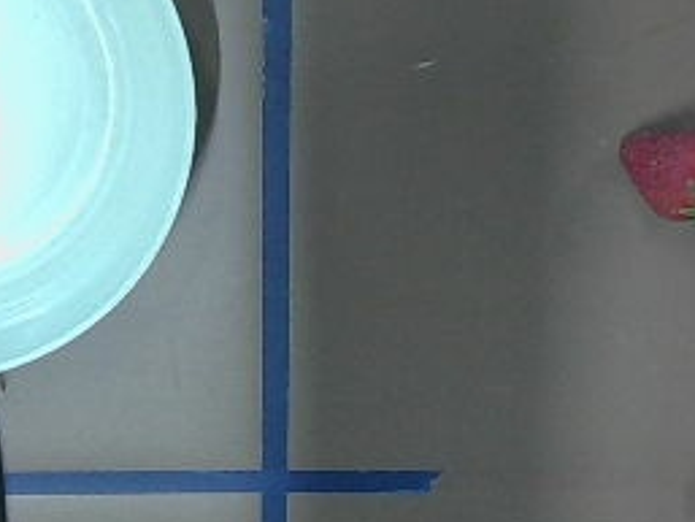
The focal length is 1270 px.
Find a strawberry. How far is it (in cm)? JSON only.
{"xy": [680, 169], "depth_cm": 41.9}
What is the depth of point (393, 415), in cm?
47.5
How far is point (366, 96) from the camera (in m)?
0.44
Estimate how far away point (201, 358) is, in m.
0.47
